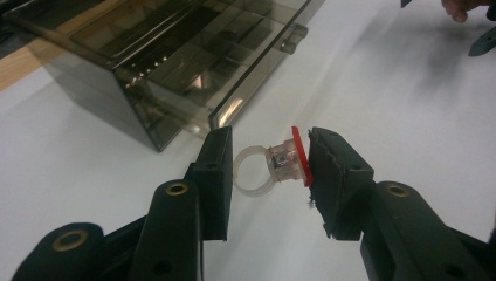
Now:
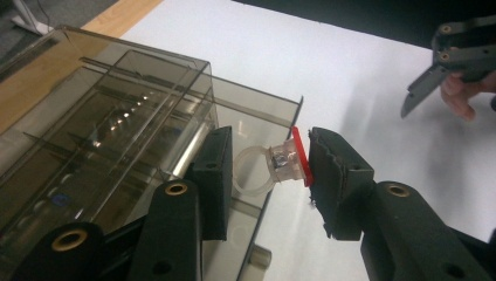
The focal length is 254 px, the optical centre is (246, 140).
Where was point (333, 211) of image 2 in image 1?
on the gripper
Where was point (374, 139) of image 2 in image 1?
[391, 40]
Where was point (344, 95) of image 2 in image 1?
[372, 13]
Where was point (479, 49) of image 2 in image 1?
out of view
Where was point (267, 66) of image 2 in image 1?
out of view
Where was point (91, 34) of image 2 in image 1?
out of view
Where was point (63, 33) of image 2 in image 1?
out of view
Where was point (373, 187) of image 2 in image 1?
on the gripper
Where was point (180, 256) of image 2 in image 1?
on the gripper
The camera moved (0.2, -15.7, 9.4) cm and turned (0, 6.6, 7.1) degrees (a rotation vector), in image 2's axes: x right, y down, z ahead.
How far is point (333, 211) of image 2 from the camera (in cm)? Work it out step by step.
In image 1: it moves with the camera, so can't triangulate
Depth ≈ 8.0 cm
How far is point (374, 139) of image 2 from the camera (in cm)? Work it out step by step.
In image 1: (391, 40)
Lens distortion: small
Corrected for the turn = (391, 40) rotated by (0, -6.6, -7.1) degrees = (342, 31)
Shift in y = 31 − 139 = -108 px
Pixels from centre = 31 − 140 = -109 px
Depth = (focal length × move down − pixels from centre × move ahead) / shift = (254 × (-15.7) − (-109) × 9.4) / (-108) = (-3987.8 − (-1024.6)) / (-108) = -2963.2 / (-108) = 27.4 cm
